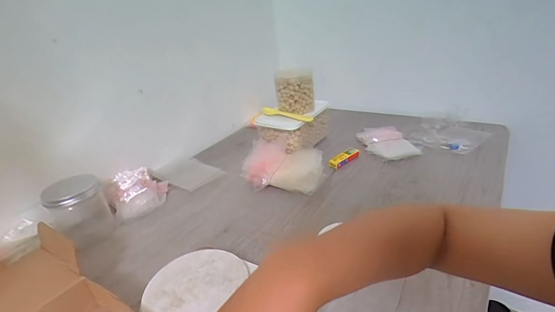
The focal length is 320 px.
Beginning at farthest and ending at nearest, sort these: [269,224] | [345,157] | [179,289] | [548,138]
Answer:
[548,138] → [345,157] → [269,224] → [179,289]

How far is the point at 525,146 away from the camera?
0.89 m

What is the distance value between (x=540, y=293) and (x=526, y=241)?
0.04m

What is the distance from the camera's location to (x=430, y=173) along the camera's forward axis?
2.352 ft

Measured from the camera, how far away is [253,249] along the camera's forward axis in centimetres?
53.0

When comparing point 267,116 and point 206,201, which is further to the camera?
point 267,116

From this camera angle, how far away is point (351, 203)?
63.5 centimetres

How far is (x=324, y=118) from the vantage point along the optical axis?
0.86 meters

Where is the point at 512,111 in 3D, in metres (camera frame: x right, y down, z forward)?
(0.605, -0.115, 0.829)

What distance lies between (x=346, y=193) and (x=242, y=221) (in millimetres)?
222

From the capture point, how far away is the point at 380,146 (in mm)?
797

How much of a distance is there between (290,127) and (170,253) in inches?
15.05

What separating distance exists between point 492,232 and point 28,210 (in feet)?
2.35

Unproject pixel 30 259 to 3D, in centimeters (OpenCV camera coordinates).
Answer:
(-38.4, 16.1, 49.9)

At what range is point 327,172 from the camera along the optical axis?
731 millimetres

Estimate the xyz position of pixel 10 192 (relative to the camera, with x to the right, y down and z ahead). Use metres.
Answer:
(-0.475, 0.065, 0.573)

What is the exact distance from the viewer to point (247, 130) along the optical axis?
1000 mm

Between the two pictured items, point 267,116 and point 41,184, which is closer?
point 41,184

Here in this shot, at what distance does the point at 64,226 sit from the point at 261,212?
37.2 centimetres

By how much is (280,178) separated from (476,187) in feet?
1.33

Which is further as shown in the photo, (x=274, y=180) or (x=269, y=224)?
(x=274, y=180)

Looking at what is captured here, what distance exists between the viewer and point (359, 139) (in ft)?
2.80

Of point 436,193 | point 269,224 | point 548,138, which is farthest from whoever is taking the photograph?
point 548,138
